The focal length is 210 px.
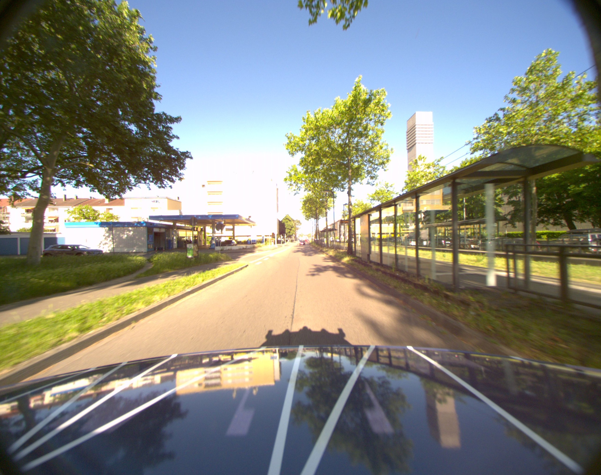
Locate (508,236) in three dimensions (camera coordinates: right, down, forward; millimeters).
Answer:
(49153, -864, 50260)

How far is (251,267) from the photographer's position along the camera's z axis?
12925 mm

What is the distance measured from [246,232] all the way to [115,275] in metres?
54.2

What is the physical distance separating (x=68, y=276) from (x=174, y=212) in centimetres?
6504

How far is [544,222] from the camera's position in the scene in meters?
36.3

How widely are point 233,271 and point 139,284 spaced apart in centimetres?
377

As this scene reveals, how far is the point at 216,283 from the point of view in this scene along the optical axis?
7.81 meters

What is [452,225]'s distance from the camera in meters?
4.23

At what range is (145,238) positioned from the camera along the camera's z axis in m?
28.3

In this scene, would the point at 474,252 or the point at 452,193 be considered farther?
the point at 474,252

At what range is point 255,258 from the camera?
1846 cm

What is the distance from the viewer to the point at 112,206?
63.1m

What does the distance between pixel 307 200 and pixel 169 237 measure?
23705 millimetres

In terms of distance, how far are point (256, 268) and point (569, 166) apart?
12.0 meters

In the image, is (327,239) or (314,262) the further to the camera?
(327,239)

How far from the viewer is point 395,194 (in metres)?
38.4

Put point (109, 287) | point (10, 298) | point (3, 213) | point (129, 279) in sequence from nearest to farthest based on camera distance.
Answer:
point (10, 298) → point (109, 287) → point (129, 279) → point (3, 213)

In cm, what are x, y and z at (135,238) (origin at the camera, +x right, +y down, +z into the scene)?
(-2221, -19, 2820)

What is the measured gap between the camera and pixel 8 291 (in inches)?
224

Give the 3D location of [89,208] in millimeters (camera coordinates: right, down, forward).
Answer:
(-50552, -7377, 50306)

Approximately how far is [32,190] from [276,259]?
19.8m

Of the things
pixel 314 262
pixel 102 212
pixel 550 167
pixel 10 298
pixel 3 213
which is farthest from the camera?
pixel 3 213

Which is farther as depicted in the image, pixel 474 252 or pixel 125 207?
pixel 125 207
